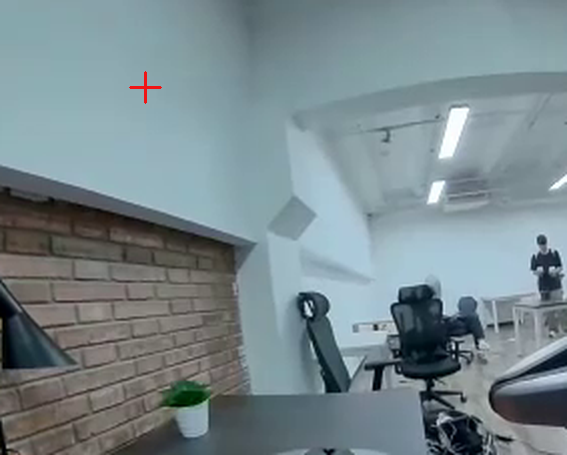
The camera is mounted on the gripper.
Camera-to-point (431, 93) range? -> 1.55 metres
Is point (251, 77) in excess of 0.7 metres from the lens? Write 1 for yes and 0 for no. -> 1
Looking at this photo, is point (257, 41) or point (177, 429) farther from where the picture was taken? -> point (257, 41)
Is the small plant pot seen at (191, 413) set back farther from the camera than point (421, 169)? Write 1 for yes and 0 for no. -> 0
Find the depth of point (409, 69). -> 1.51 metres
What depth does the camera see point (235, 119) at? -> 1.57 metres
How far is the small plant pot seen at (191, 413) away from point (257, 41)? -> 2.09 metres
